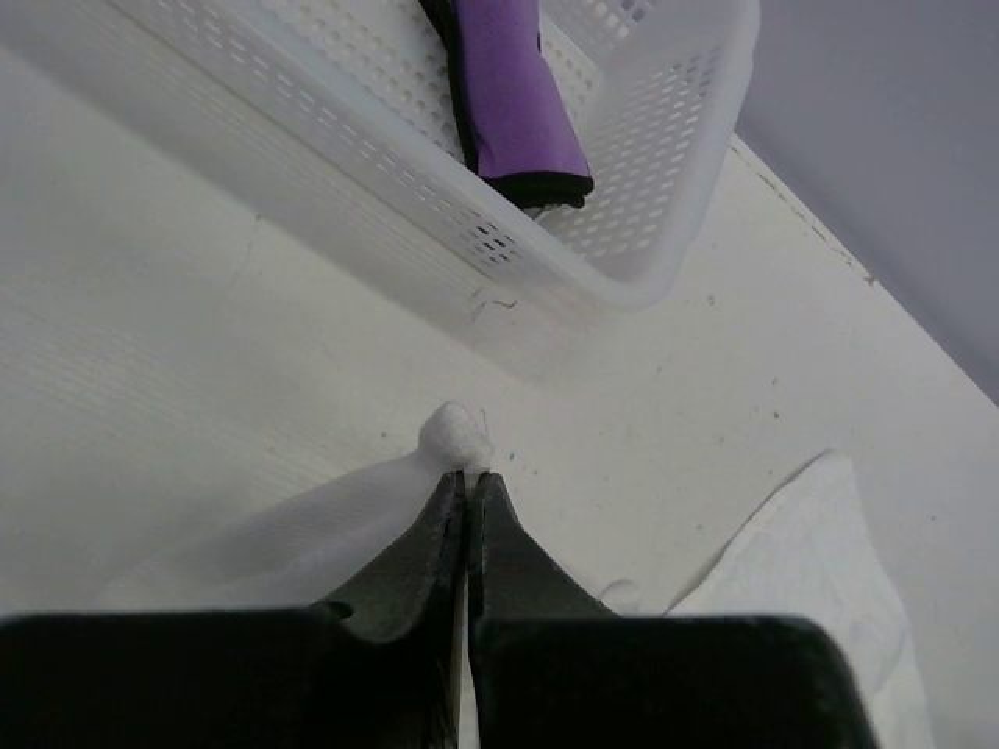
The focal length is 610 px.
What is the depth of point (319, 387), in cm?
29.9
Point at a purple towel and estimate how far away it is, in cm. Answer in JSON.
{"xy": [515, 128], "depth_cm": 32.6}
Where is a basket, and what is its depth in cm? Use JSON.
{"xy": [661, 156], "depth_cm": 34.1}
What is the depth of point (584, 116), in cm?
41.3
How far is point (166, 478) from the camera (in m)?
0.259
